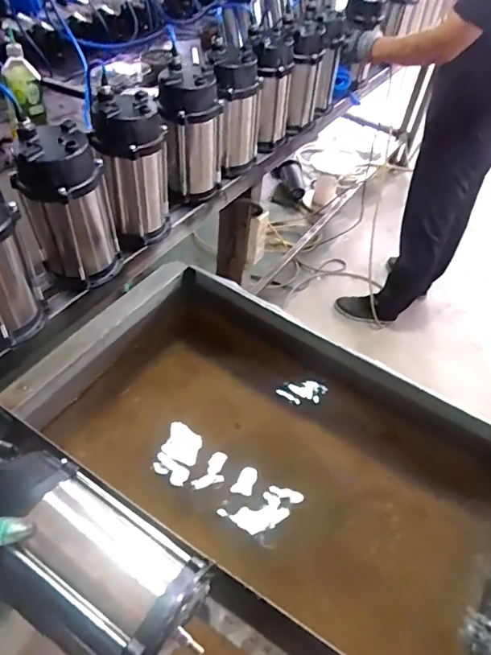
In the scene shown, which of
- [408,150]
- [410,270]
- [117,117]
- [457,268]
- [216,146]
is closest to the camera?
[117,117]

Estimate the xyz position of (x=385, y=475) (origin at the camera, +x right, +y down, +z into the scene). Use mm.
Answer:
(250, 264, 855)

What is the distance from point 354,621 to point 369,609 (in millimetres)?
29

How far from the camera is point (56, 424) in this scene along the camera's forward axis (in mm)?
888

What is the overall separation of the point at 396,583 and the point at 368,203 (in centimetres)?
173.2

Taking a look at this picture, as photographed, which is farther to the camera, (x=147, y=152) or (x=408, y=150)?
(x=408, y=150)

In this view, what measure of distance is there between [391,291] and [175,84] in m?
1.19

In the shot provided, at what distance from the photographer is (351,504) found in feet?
2.75

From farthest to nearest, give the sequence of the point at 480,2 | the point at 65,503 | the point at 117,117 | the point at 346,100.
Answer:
the point at 346,100 → the point at 480,2 → the point at 117,117 → the point at 65,503

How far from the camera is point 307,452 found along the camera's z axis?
89.6 centimetres

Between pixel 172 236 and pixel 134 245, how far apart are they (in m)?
0.12

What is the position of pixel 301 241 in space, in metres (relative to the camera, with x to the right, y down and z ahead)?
(0.224, -0.343, 1.922)

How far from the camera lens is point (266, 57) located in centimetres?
103.0

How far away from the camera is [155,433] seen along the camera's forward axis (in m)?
0.90

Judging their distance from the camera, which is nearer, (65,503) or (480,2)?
(65,503)

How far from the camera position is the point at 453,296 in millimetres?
2039

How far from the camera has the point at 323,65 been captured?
120.2cm

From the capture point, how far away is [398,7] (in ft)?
4.98

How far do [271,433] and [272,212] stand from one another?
67.80 inches

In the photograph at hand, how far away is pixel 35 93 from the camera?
3.407 feet

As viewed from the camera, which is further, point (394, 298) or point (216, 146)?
point (394, 298)

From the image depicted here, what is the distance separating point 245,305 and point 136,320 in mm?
208

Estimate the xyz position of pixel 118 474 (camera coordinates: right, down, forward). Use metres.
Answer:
(-0.228, 0.264, 0.862)
